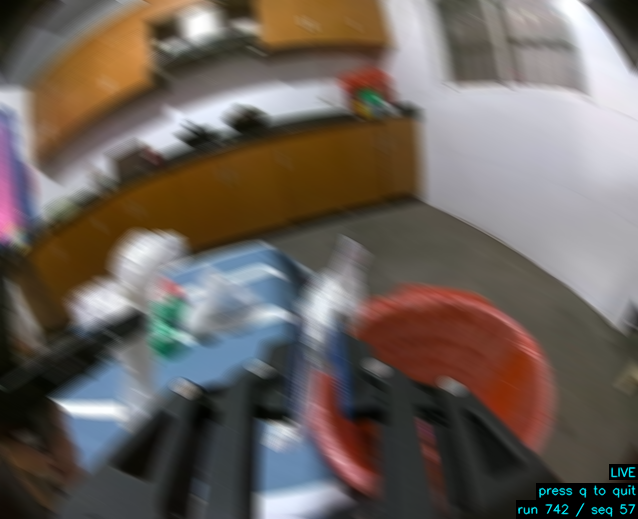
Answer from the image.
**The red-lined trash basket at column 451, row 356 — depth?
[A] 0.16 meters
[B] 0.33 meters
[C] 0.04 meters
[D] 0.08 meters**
B

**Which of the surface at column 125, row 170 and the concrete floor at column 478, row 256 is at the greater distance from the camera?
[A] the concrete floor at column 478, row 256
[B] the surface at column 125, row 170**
B

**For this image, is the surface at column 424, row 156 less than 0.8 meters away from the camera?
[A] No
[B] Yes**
A

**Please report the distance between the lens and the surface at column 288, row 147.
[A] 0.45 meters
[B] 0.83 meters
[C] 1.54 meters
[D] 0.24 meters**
C

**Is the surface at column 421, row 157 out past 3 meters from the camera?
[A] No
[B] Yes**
A

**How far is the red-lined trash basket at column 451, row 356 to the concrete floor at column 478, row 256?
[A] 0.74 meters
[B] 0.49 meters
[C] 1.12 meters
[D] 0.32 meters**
C

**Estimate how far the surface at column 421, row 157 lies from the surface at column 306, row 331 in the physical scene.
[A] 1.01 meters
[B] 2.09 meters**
B

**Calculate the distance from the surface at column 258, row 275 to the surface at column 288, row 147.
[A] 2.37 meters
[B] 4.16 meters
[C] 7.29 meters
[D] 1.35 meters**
D

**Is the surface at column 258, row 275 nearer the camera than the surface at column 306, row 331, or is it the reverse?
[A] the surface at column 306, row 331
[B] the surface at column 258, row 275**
A

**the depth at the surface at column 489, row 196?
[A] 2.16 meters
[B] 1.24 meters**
B

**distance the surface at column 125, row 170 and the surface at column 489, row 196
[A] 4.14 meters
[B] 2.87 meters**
B

